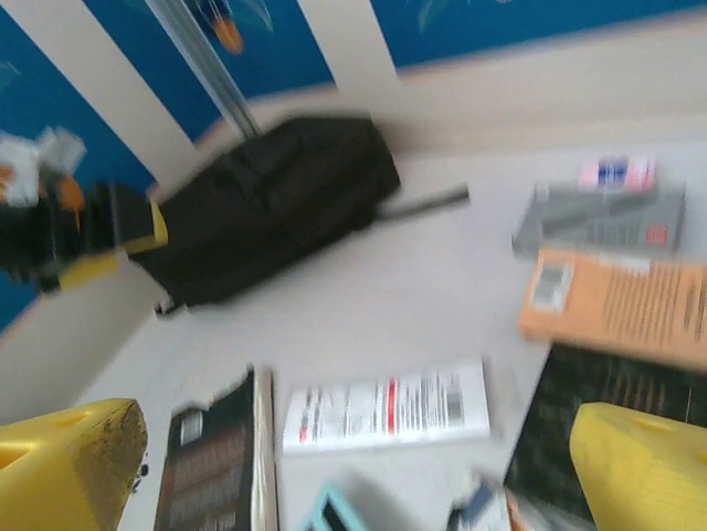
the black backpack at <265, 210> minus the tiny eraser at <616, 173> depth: 13 cm
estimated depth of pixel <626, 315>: 38 cm
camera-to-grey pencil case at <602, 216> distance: 44 cm
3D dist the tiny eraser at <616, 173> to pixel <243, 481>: 52 cm
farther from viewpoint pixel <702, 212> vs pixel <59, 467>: Pixel <702, 212>
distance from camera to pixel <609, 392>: 35 cm
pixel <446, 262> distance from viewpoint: 54 cm
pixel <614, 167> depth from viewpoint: 49 cm
